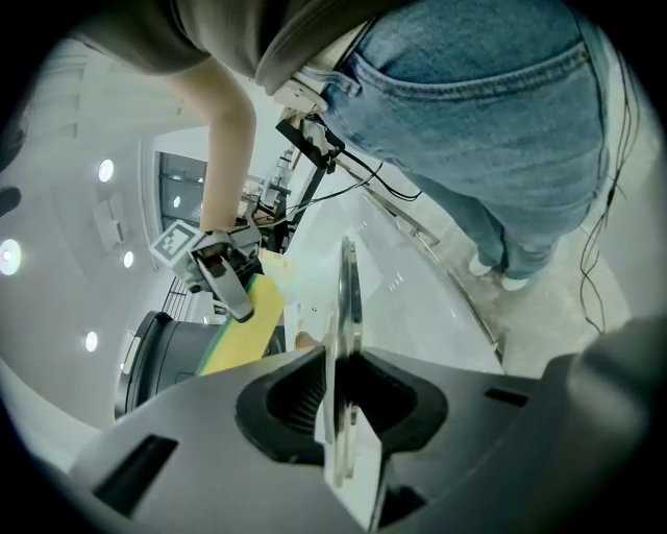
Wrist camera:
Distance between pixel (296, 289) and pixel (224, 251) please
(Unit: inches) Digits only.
14.6

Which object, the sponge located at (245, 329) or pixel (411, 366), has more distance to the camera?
sponge located at (245, 329)

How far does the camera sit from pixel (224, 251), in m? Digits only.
0.190

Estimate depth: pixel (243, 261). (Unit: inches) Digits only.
9.0

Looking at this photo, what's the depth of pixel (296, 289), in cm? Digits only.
54.5

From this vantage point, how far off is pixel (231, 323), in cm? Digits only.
14.4

